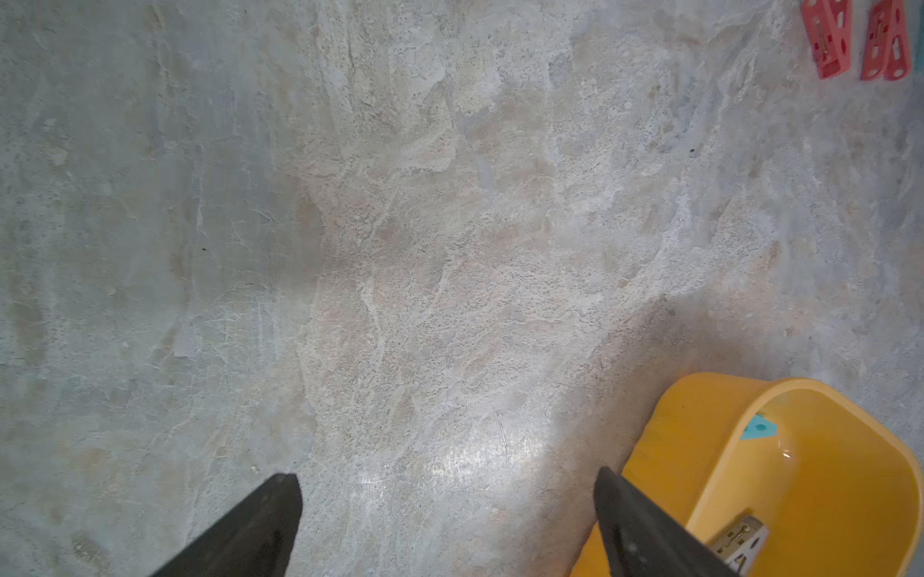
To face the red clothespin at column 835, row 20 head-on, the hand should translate 0.276 metres to the right and 0.149 metres up.
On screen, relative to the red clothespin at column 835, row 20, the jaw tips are lower.
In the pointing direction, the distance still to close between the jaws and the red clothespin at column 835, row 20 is 0.230 metres.
